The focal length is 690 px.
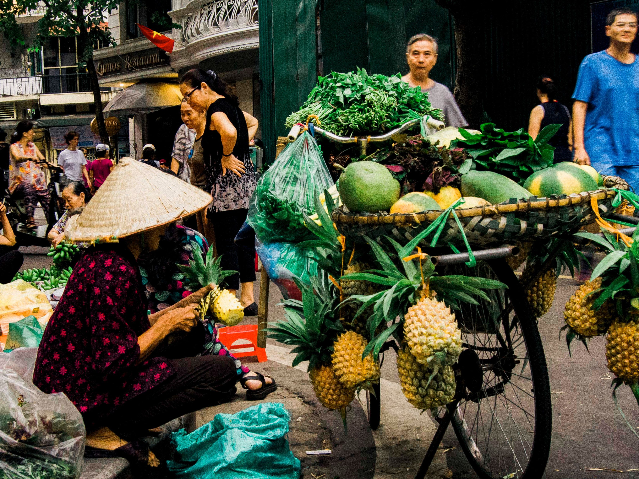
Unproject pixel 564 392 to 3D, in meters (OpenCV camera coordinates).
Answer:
(1.28, 0.80, 3.62)

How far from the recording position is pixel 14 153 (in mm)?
10162

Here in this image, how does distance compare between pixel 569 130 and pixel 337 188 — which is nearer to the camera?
pixel 337 188

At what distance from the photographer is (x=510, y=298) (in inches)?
93.6

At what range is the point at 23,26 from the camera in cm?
3108

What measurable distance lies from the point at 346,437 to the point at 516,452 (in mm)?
767

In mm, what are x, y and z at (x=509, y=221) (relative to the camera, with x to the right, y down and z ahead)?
(574, -56, 2096)

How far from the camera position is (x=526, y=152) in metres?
2.48

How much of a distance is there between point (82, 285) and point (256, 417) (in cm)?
94

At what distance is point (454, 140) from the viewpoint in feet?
8.56

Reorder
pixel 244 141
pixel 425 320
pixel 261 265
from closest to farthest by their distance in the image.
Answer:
1. pixel 425 320
2. pixel 261 265
3. pixel 244 141

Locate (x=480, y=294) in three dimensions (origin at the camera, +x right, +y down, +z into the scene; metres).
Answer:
(0.48, 0.17, 2.08)

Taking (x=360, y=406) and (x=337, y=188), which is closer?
(x=337, y=188)

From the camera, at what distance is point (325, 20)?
9.53 metres

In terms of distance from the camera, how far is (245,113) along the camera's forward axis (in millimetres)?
6220

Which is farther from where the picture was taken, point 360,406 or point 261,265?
point 261,265

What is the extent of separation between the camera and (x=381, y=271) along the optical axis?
7.15ft

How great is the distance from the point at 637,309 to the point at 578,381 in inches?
67.9

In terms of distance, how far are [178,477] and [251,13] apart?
1280cm

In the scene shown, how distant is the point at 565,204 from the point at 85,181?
11484 millimetres

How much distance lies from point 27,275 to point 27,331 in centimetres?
315

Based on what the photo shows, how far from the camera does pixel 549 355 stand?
4.30 meters

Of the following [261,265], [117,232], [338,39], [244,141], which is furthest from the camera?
[338,39]
